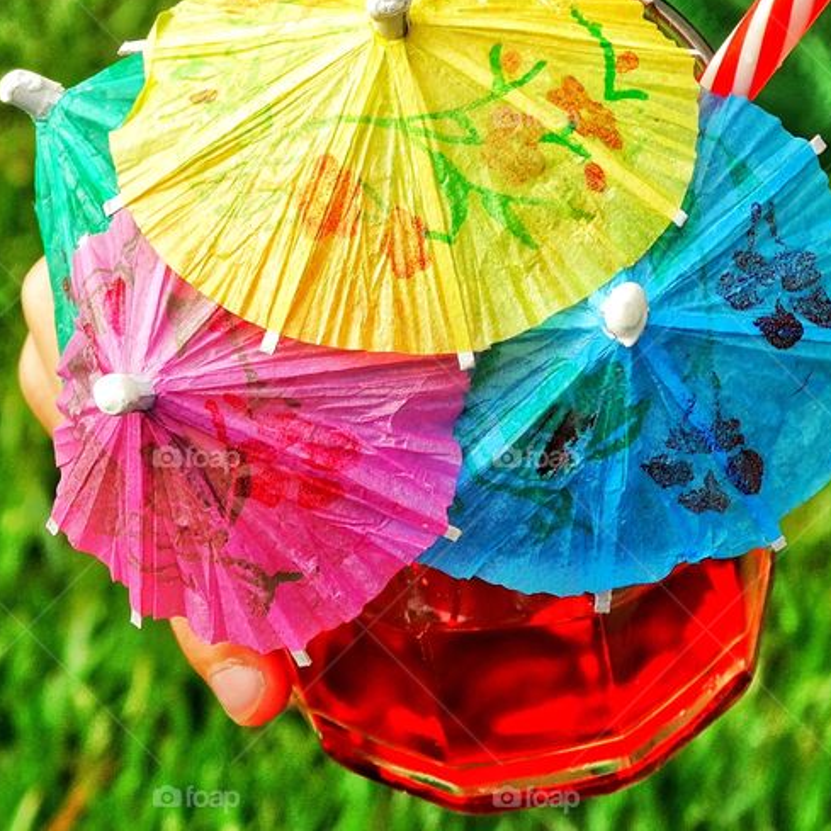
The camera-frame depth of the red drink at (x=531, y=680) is 18.6 inches.
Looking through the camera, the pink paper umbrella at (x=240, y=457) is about 16.6 inches away.
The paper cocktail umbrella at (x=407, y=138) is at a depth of 16.4 inches.
